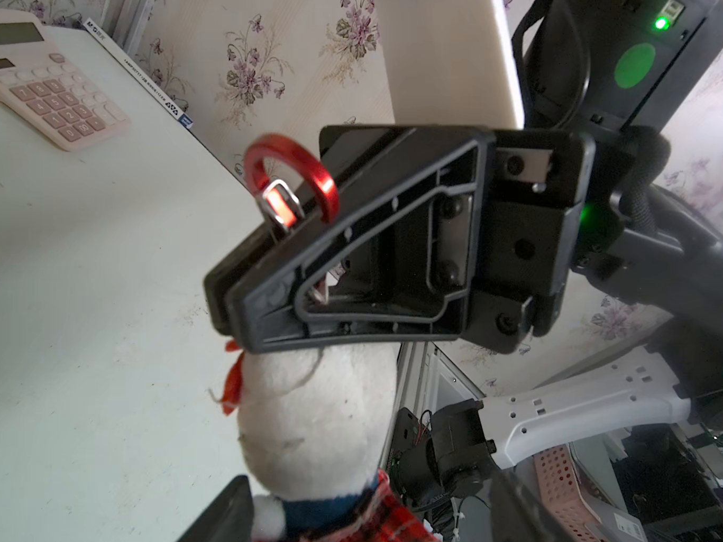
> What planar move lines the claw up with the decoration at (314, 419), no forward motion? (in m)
Left 0.016 m; up 0.019 m.
